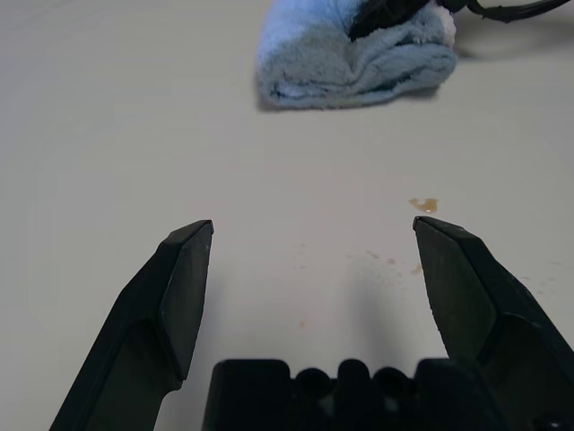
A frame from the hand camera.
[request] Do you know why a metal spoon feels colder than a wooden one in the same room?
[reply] Metal conducts heat away from the skin faster than wood does, so it feels colder.
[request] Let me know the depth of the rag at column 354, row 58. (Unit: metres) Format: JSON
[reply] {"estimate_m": 0.254}
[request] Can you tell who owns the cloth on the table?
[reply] No, I can't tell from the photo who owns it.
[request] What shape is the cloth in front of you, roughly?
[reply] Roughly rectangular, with rounded corners
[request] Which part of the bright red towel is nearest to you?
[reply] The towel I can see isn't bright red; it's light blue, and its bottom folded edge is nearest to me.
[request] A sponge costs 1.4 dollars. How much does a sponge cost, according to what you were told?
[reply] 1.4 dollars
